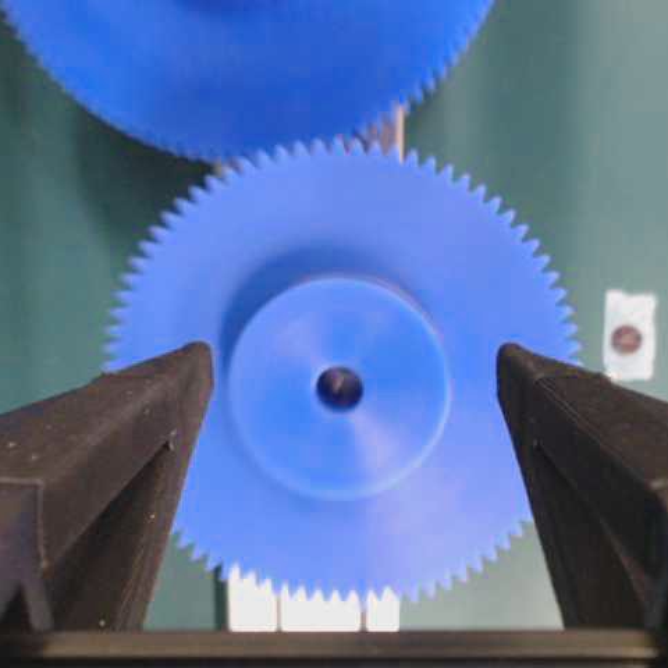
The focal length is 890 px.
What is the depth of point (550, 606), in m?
0.335
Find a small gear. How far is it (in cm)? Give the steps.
Location: (341, 383)
Edge pixels: (272, 583), (397, 156)
Apparent size = sqrt((397 - 272)^2 + (583 - 156)^2) = 445 px
Actual size ≈ 12.7 cm
Depth = focal length * actual size / apparent size = 890 * 12.7 / 445 = 25.4 cm
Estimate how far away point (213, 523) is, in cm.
25.8
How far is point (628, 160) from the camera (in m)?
0.310
